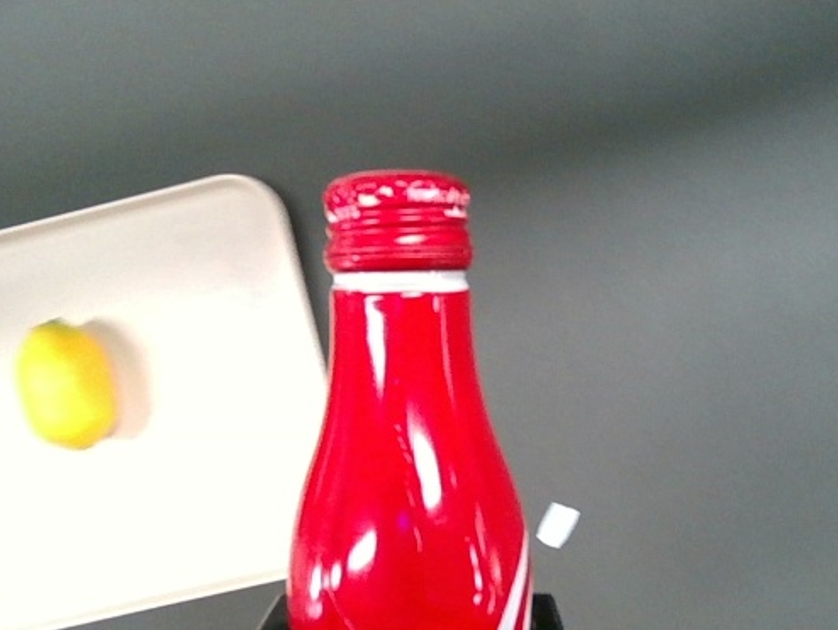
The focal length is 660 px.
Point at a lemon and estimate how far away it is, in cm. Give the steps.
Pixel: (61, 365)
Endpoints: (53, 320), (79, 449)
Size in the image = √((79 - 53)² + (449 - 320)²) = 132 px
True size ≈ 8.0 cm
Depth = focal length · true size / size in the image = 660 · 8.0 / 132 = 40.0 cm
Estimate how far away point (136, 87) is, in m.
0.415
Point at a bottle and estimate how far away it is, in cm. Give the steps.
Pixel: (409, 583)
Endpoints: (304, 489), (514, 489)
Size in the image = 514 - 304 = 210 px
True size ≈ 3.7 cm
Depth = focal length · true size / size in the image = 660 · 3.7 / 210 = 11.6 cm
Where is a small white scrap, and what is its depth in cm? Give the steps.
Pixel: (560, 520)
Endpoints: (548, 543), (566, 507)
Size in the image = √((566 - 548)² + (543 - 507)²) = 40 px
True size ≈ 2.8 cm
Depth = focal length · true size / size in the image = 660 · 2.8 / 40 = 46.2 cm
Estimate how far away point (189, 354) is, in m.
0.429
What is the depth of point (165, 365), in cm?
42.9
